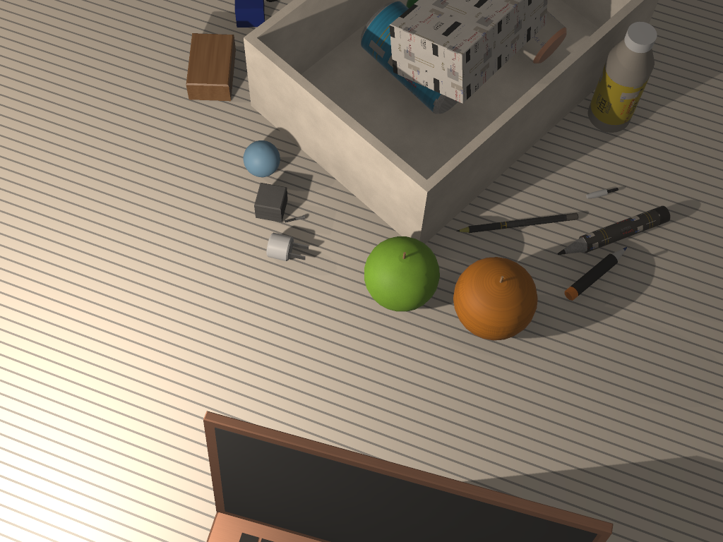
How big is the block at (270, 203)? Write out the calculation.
Physical span ≈ 3.8 cm
Edge pixels: (267, 220), (274, 185)
Span in pixels = √((274 - 267)² + (220 - 185)²) = 36 px
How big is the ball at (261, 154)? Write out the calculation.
Physical span ≈ 3.8 cm
Edge pixels: (261, 140), (261, 176)
Span in pixels = 176 - 140 = 36 px
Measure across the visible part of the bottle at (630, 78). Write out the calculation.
Physical span ≈ 4.8 cm
Edge pixels: (604, 68), (645, 85)
Span in pixels = √((645 - 604)² + (85 - 68)²) = 44 px
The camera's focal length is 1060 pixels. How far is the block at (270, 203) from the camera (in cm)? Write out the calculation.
Depth = focal length · physical span / span in pixels = 1060 · 3.8 / 36 = 111.9 cm
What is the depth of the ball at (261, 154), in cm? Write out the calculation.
Depth = focal length · physical span / span in pixels = 1060 · 3.8 / 36 = 111.9 cm
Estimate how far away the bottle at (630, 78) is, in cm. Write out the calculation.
Depth = focal length · physical span / span in pixels = 1060 · 4.8 / 44 = 115.6 cm
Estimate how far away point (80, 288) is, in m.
1.096
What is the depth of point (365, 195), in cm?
113.3
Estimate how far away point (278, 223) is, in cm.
113.7
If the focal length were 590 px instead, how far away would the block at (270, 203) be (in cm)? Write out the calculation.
Depth = focal length · physical span / span in pixels = 590 · 3.8 / 36 = 62.3 cm
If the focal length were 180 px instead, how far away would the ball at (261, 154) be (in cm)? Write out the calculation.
Depth = focal length · physical span / span in pixels = 180 · 3.8 / 36 = 19.0 cm
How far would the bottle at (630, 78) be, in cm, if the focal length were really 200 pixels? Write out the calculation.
Depth = focal length · physical span / span in pixels = 200 · 4.8 / 44 = 21.8 cm
